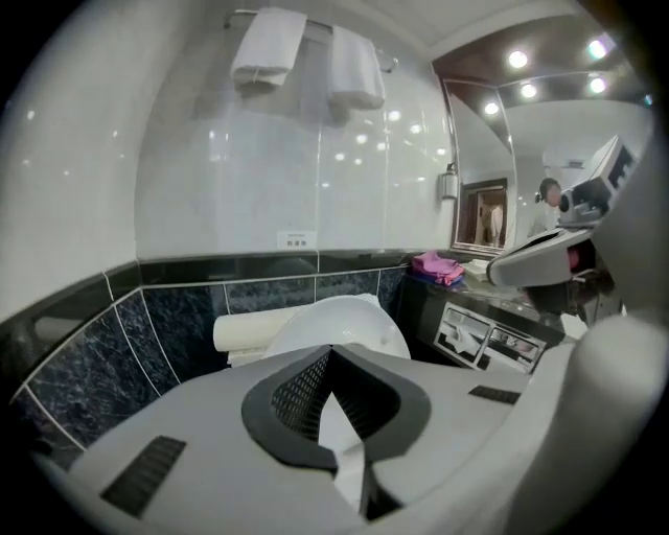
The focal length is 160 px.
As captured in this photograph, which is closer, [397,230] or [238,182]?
[238,182]

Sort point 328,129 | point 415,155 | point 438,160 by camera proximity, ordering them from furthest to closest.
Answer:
1. point 438,160
2. point 415,155
3. point 328,129

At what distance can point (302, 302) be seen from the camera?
42.8 cm

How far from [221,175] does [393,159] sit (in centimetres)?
50.8

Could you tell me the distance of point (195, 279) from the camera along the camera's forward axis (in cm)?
30.0

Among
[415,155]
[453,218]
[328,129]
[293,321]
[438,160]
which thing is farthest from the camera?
[453,218]

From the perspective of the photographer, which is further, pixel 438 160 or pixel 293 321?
pixel 438 160

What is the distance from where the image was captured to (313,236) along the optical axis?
40.1 cm

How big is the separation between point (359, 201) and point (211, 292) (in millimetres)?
457

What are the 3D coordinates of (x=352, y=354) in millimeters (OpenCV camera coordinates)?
(13, 55, 88)

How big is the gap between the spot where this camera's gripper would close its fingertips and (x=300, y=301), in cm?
33.3

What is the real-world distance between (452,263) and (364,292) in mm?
371

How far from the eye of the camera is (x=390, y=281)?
55.8 centimetres

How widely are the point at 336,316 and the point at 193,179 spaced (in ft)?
1.352

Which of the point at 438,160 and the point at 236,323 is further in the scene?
the point at 438,160

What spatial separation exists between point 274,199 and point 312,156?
0.147 m

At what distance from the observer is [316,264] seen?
1.379 feet

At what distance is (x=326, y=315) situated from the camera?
24.8cm

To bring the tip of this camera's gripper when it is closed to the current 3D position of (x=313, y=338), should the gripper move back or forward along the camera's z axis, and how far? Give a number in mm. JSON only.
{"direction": "forward", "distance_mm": 130}

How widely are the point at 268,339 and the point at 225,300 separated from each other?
147 mm

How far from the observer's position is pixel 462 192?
2.074ft

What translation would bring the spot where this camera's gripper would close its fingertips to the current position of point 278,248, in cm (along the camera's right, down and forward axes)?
(-13.7, -9.4, 26.1)

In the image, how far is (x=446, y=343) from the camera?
0.416 meters

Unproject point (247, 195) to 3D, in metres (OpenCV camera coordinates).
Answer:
(-0.190, -0.155, 0.314)

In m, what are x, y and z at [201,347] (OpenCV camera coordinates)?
(-0.356, 0.226, 0.328)

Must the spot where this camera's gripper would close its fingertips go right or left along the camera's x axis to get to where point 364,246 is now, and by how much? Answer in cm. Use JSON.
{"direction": "right", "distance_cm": 9.1}

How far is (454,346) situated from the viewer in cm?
39.1
